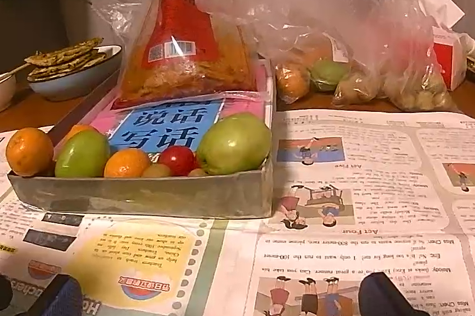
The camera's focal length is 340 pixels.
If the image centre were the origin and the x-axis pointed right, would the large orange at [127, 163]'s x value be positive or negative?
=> negative
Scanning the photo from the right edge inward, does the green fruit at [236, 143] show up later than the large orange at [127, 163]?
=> no
